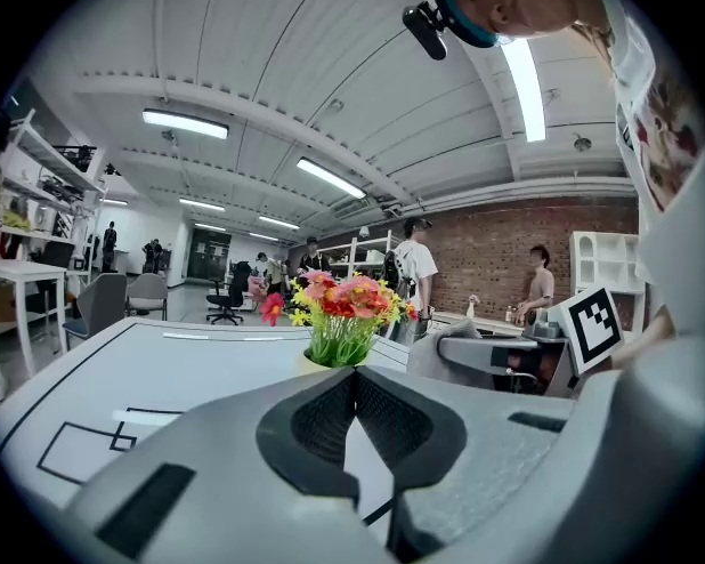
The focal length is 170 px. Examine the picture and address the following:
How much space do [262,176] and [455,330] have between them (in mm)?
4186

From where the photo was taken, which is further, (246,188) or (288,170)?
(246,188)

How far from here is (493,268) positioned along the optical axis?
2.191 m

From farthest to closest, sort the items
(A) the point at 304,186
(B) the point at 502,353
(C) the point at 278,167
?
(A) the point at 304,186
(C) the point at 278,167
(B) the point at 502,353

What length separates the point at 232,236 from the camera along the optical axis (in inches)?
198.03

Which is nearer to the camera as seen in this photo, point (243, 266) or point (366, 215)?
point (243, 266)

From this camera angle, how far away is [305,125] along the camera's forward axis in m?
1.756

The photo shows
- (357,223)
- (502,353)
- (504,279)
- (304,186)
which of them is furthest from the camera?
(357,223)

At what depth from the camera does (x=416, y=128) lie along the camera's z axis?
5.372ft

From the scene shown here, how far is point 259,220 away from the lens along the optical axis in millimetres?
5149

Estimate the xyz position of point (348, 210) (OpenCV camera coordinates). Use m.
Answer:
(-0.095, -1.693, 3.906)

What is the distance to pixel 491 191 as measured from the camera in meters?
1.938

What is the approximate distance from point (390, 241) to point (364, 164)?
1.369m

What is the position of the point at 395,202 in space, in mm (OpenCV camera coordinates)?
(883, -1641, 3323)

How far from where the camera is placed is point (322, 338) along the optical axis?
0.654 feet

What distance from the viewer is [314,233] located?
19.233 ft

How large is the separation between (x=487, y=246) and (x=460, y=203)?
832 millimetres

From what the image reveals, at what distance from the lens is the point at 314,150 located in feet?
7.520

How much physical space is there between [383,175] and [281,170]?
196.3 cm

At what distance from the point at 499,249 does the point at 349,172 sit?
2.811m

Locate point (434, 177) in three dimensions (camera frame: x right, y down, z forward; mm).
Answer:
(1403, -1799, 2538)

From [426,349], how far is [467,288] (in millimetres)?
2888

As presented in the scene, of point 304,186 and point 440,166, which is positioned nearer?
point 440,166
